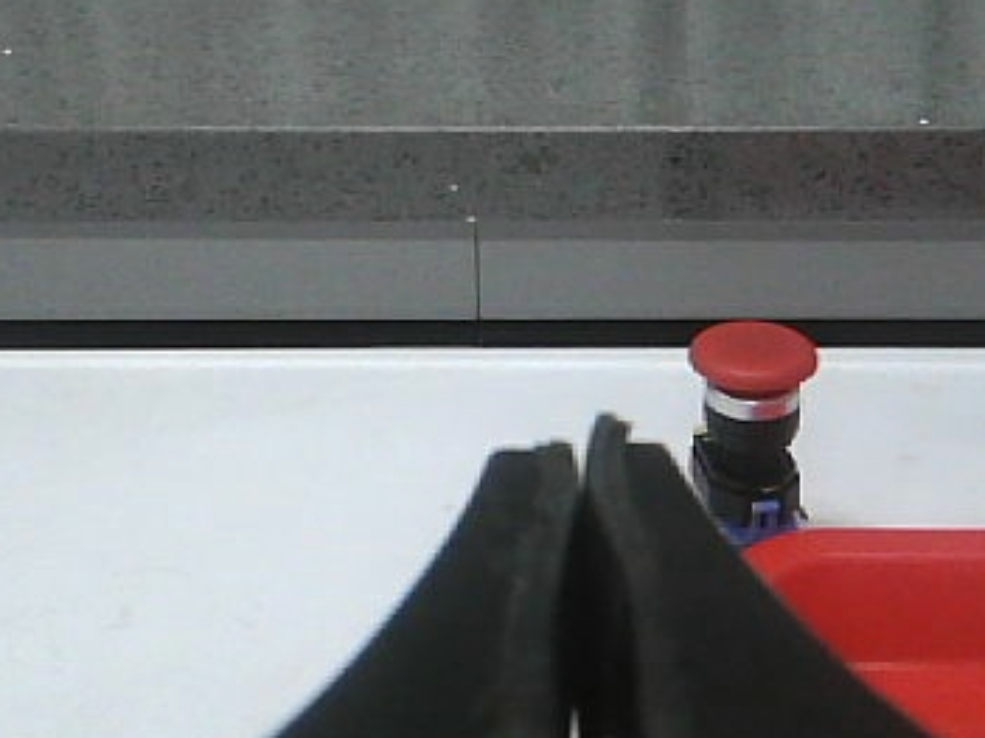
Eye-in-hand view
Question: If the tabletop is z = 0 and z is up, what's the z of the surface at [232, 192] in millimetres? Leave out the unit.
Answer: 70

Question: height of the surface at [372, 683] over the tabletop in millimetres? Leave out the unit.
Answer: 212

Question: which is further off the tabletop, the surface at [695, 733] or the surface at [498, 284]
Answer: surface at [695, 733]

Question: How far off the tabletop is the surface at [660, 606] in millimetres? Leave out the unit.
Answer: 210

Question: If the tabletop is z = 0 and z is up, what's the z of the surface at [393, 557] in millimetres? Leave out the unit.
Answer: 0

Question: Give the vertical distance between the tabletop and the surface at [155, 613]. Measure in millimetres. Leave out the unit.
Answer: 0

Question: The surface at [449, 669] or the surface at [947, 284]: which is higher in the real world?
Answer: surface at [449, 669]

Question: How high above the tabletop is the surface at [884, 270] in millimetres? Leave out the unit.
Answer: 32

